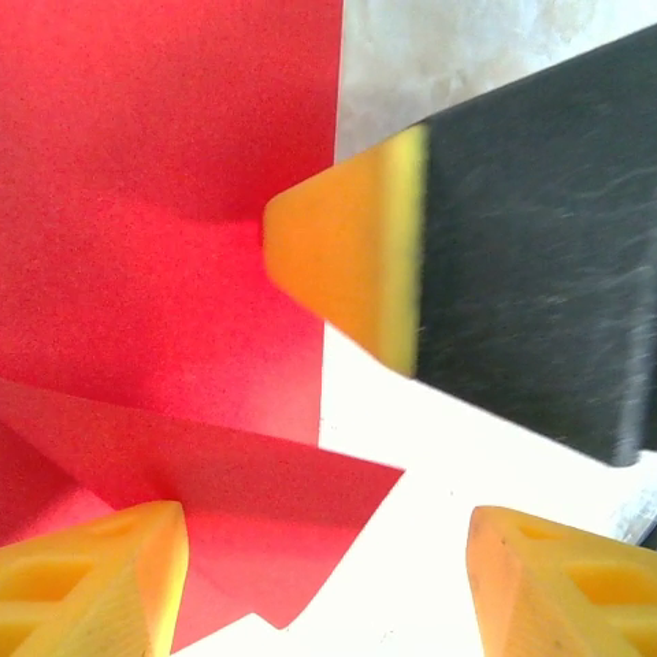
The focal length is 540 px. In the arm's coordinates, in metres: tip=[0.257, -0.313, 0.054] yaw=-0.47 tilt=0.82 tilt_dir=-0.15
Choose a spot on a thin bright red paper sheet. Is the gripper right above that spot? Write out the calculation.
Thin bright red paper sheet: pixel (93, 149)
Where the gripper would land: (321, 525)
Offset right in the picture ≈ -0.018 m
Offset up in the picture ≈ 0.065 m
Picture right, in the arm's axes = (cos(yaw), sin(yaw)) = (cos(-0.47), sin(-0.47)) = (0.892, -0.453)
Picture up, in the arm's axes = (-sin(yaw), cos(yaw)) = (0.453, 0.892)
Move = offset right × picture right + offset up × picture up = -0.018 × (0.892, -0.453) + 0.065 × (0.453, 0.892) = (0.013, 0.066) m
New position = tip + move = (0.257, -0.313) + (0.013, 0.066) = (0.270, -0.247) m
Distance to move = √(0.013² + 0.066²) = 0.067 m
Lined up (within 0.02 m)? 0.067 ≥ 0.02, so no
